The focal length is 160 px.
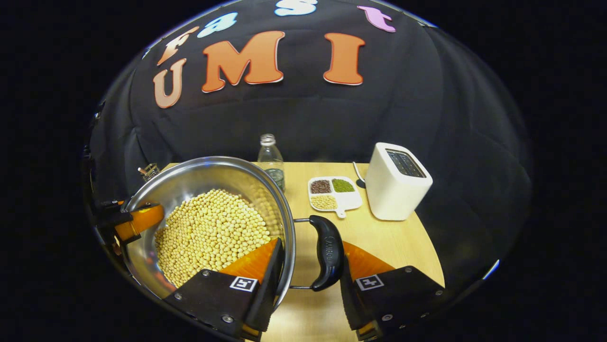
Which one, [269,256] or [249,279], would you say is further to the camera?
[269,256]

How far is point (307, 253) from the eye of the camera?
0.35 metres

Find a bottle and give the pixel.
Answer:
(270, 159)

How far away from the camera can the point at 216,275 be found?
6.7 centimetres

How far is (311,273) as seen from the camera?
0.30 m

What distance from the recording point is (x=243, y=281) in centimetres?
6.6

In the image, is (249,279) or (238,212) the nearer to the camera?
(249,279)

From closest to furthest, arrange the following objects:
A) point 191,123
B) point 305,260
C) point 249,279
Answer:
1. point 249,279
2. point 305,260
3. point 191,123

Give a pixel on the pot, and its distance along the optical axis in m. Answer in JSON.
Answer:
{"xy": [199, 173], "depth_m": 0.209}

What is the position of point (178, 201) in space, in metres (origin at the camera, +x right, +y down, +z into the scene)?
(-0.206, 0.029, 0.202)

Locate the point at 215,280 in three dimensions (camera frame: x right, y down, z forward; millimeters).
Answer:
(-47, 60, 61)

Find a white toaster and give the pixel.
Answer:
(396, 182)

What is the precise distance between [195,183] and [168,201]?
66mm

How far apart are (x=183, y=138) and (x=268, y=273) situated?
2.973ft

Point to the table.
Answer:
(393, 242)

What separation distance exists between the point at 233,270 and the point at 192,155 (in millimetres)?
907

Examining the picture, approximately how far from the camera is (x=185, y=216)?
0.618 ft

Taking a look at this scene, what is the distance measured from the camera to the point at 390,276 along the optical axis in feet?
0.20

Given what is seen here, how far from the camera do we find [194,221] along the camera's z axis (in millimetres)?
186

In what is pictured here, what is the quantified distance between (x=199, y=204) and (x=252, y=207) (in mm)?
92

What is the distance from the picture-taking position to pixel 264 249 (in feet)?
0.39
